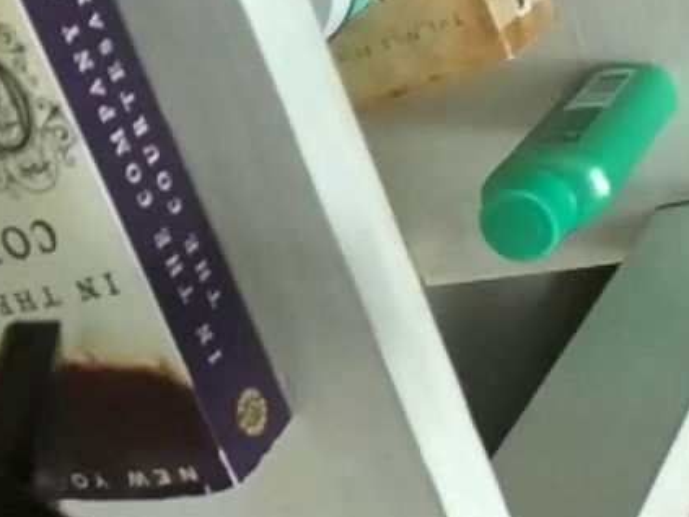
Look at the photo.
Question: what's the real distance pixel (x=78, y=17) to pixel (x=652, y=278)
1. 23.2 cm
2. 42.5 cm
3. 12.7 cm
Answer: 1. 23.2 cm

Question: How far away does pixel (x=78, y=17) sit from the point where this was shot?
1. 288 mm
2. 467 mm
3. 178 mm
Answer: 3. 178 mm

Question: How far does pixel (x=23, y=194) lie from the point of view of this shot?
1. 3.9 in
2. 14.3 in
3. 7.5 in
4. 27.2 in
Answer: 3. 7.5 in

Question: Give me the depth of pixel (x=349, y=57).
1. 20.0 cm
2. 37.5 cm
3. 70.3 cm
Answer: 2. 37.5 cm

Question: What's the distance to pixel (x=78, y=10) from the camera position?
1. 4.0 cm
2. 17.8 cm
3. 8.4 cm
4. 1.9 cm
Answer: 2. 17.8 cm

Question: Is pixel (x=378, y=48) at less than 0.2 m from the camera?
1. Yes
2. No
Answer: 2. No

